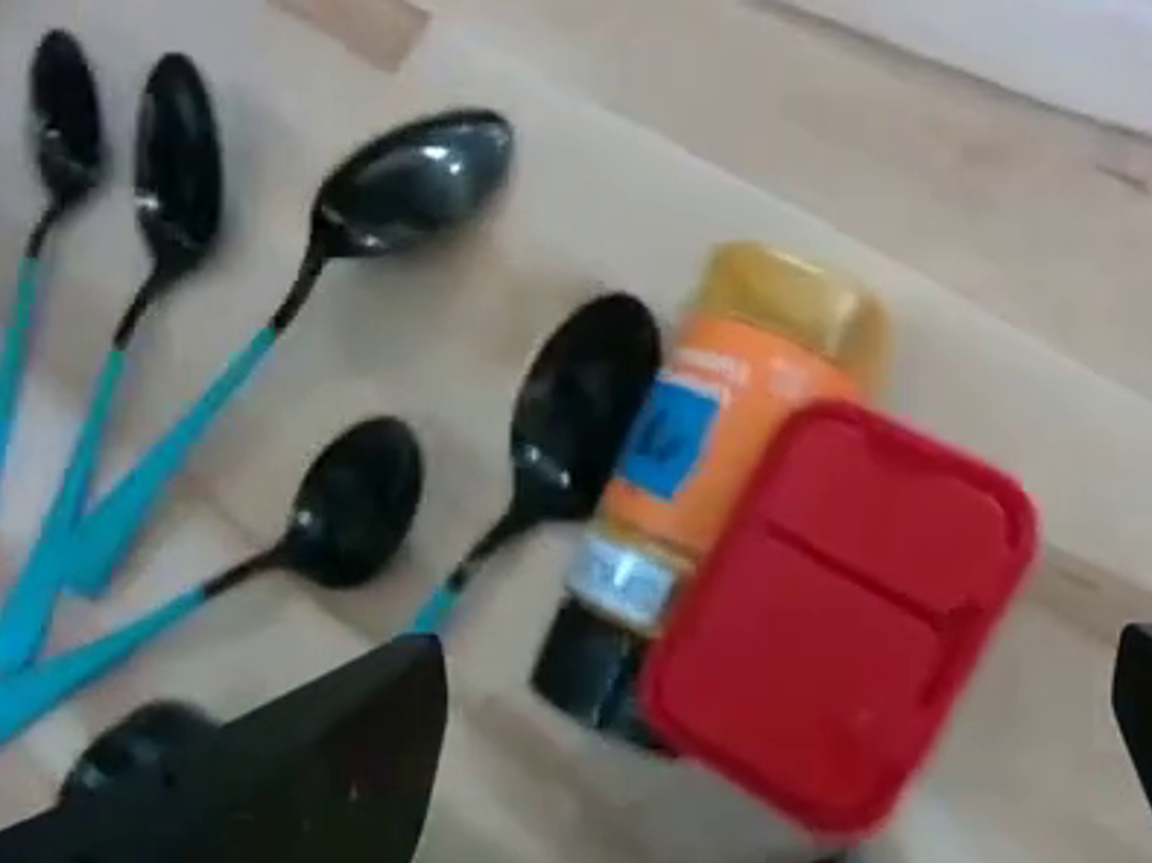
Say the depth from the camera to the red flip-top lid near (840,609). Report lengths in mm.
Roughly 154mm
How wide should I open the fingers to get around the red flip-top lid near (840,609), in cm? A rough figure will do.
Roughly 5cm
